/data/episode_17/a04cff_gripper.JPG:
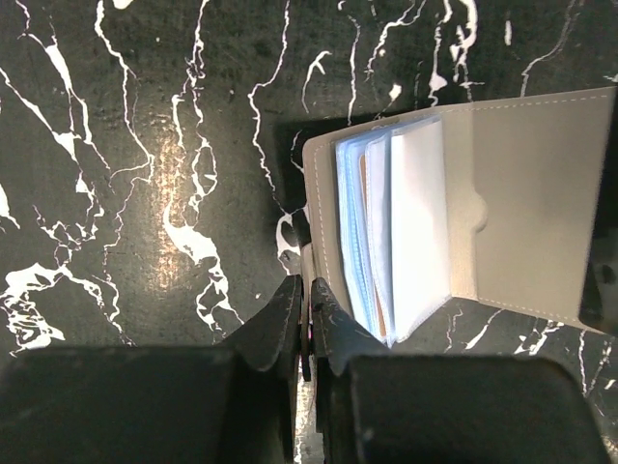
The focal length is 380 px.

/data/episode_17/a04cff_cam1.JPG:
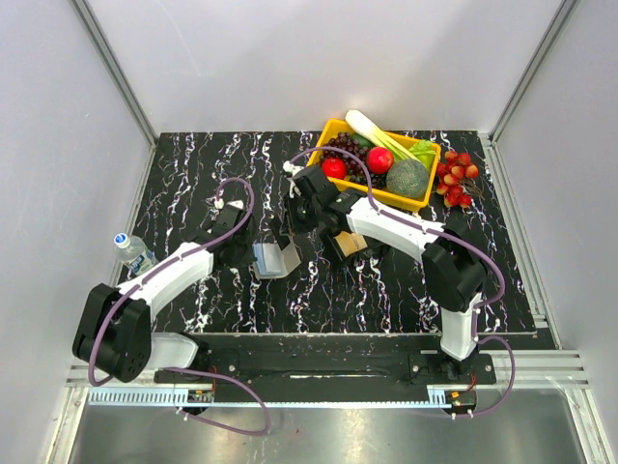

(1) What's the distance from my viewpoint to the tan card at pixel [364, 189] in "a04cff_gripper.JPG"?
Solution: The tan card at pixel [364, 189] in "a04cff_gripper.JPG" sits about 137 mm away.
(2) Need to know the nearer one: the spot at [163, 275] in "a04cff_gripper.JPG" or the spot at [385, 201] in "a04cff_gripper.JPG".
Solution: The spot at [385, 201] in "a04cff_gripper.JPG" is nearer the lens.
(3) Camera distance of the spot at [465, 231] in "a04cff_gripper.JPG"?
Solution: It's 164 mm away.
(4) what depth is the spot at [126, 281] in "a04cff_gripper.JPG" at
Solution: It's about 189 mm away.
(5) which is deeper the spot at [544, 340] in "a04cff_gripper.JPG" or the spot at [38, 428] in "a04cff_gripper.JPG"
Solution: Farther: the spot at [544, 340] in "a04cff_gripper.JPG"
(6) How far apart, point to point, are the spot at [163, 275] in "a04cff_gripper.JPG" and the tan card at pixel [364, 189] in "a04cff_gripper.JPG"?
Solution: Around 115 mm.
